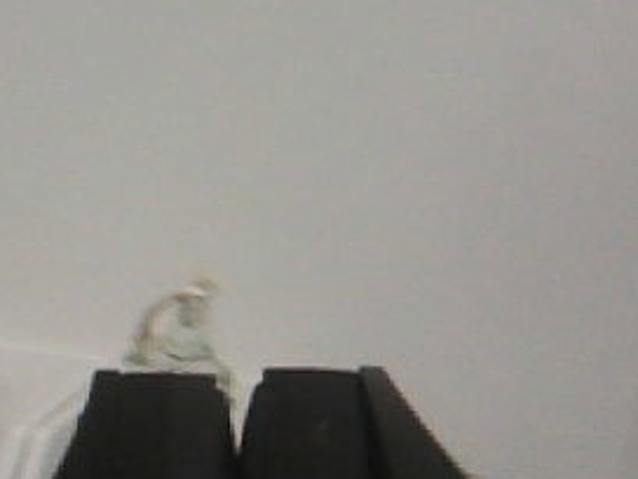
the point at (x=277, y=315) depth from viewpoint - 92.4 cm
larger camera distance the point at (x=404, y=473) or the point at (x=221, y=348) - the point at (x=221, y=348)
the point at (x=526, y=243) camera range - 88.7 cm
Euclidean the point at (x=404, y=473)–the point at (x=463, y=369) - 82.2 cm
viewer distance to the point at (x=601, y=461) - 90.6 cm
